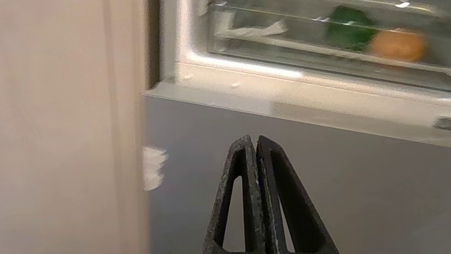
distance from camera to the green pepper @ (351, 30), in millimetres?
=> It's 542 millimetres away.
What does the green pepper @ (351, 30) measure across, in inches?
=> Best guess: 2.9 inches.
